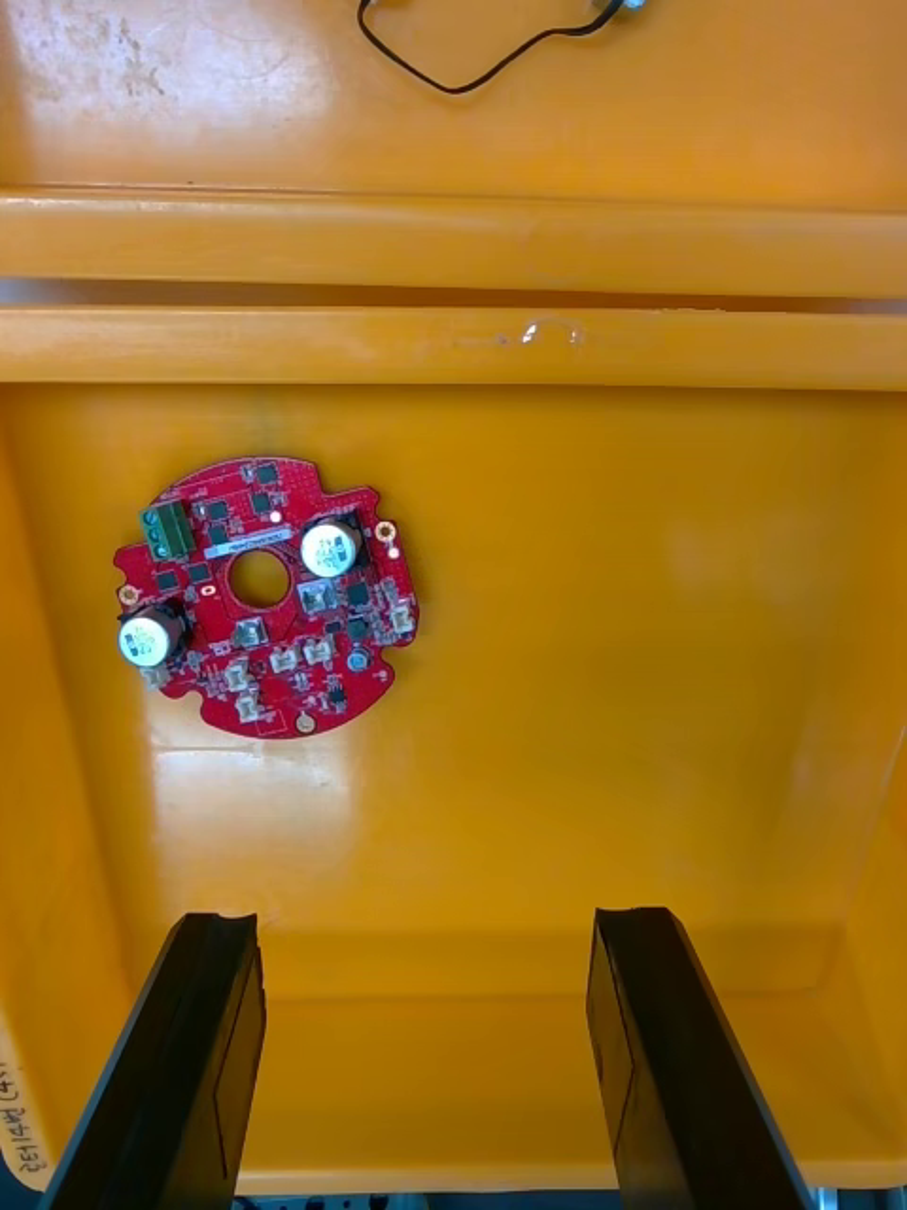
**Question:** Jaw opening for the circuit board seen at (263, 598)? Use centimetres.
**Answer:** 9.2 cm wide.

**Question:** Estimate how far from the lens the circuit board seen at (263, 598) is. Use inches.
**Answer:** Around 9.2 in.

